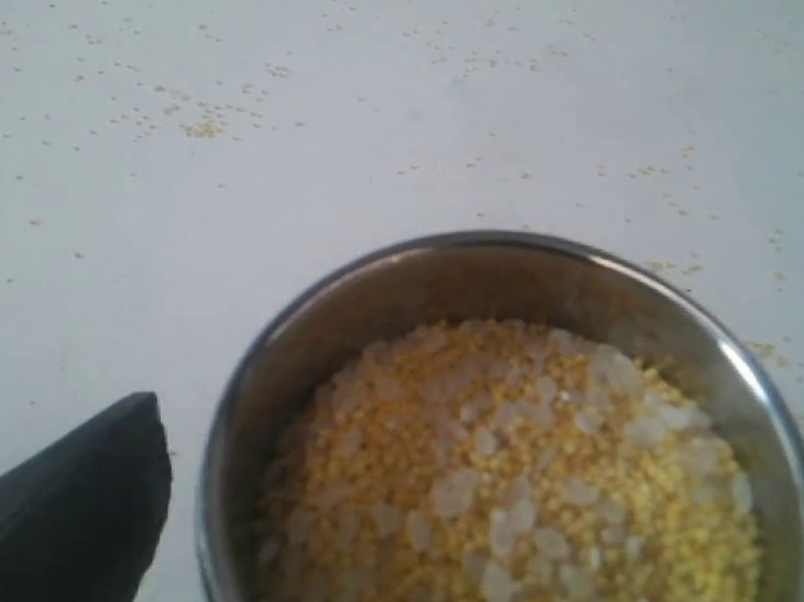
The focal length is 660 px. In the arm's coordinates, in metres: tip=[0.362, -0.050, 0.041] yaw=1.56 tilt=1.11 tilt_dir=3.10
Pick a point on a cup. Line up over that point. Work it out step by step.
Cup: pixel (388, 271)
Where the gripper would land: (421, 439)
Error right in the image ≈ -0.008 m
Error up in the image ≈ 0.004 m
Image right, in the arm's axes = (cos(yaw), sin(yaw)) = (cos(1.56), sin(1.56)) = (0.011, 1.000)
Image up, in the arm's axes = (-sin(yaw), cos(yaw)) = (-1.000, 0.011)
Move = error right × image right + error up × image up = -0.008 × (0.011, 1.000) + 0.004 × (-1.000, 0.011) = (-0.004, -0.008) m
Target = tip + move = (0.362, -0.050) + (-0.004, -0.008) = (0.358, -0.058) m
Length of the move = √((-0.004)² + (-0.008)²) = 0.009 m
Lined up before moving (within 0.02 m)? 0.009 < 0.02, so yes
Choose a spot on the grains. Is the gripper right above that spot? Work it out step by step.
Grains: pixel (522, 481)
Where the gripper would land: (421, 439)
Error right in the image ≈ 0.010 m
Error up in the image ≈ -0.022 m
Image right, in the arm's axes = (cos(yaw), sin(yaw)) = (cos(1.56), sin(1.56)) = (0.011, 1.000)
Image up, in the arm's axes = (-sin(yaw), cos(yaw)) = (-1.000, 0.011)
Move = error right × image right + error up × image up = 0.010 × (0.011, 1.000) + (-0.022) × (-1.000, 0.011) = (0.022, 0.010) m
Target = tip + move = (0.362, -0.050) + (0.022, 0.010) = (0.384, -0.040) m
Length of the move = √(0.022² + 0.010²) = 0.024 m
Lined up (within 0.02 m)? 0.024 ≥ 0.02, so no
